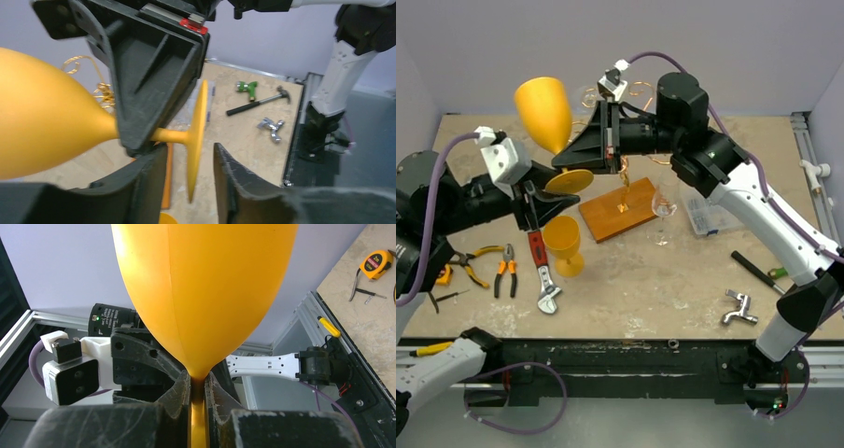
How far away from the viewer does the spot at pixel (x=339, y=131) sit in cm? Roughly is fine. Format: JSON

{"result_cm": 61}

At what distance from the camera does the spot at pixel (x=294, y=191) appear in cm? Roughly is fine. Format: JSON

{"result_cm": 3}

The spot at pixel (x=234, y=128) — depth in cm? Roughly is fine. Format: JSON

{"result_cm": 66}

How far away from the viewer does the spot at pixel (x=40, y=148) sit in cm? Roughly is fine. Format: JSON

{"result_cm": 10}

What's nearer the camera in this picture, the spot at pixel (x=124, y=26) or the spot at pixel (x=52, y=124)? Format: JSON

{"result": "spot at pixel (x=52, y=124)"}

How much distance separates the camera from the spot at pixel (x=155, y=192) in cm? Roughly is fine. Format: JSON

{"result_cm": 10}

